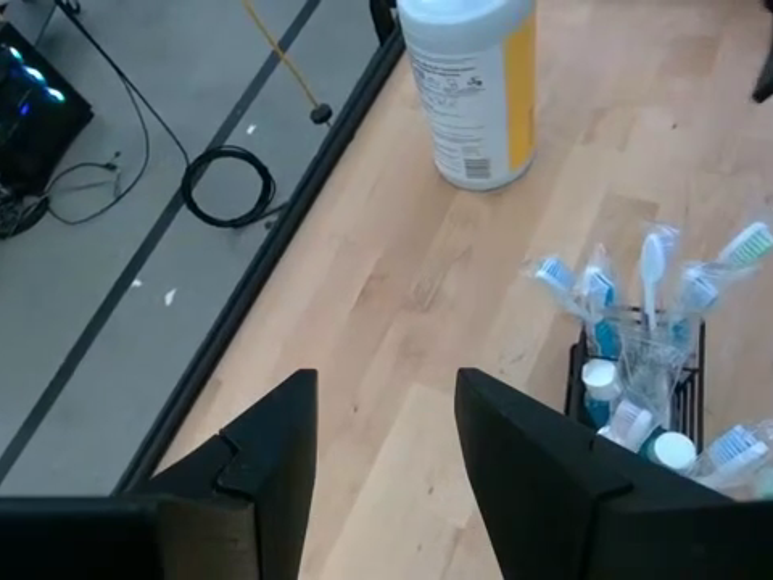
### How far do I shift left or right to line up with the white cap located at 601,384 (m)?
0.161 m to the right.

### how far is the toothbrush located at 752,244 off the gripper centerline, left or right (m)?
0.204 m to the right.

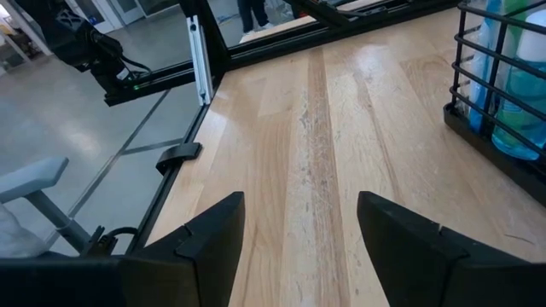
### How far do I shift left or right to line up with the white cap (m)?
0.133 m to the right.

